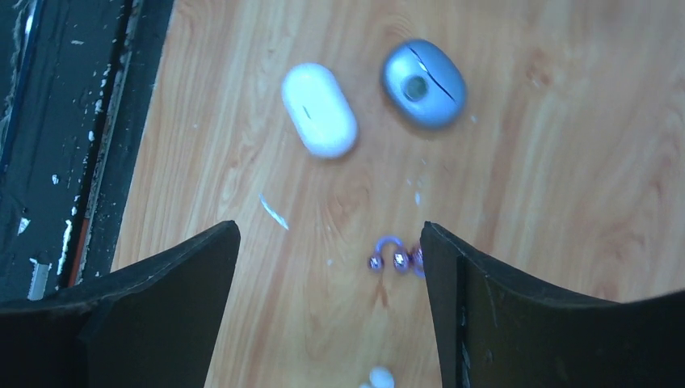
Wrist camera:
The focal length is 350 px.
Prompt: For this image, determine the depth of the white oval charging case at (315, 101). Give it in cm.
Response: 23.1 cm

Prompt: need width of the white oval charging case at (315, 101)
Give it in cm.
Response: 3.8 cm

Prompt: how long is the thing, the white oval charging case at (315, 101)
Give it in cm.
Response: 6.8 cm

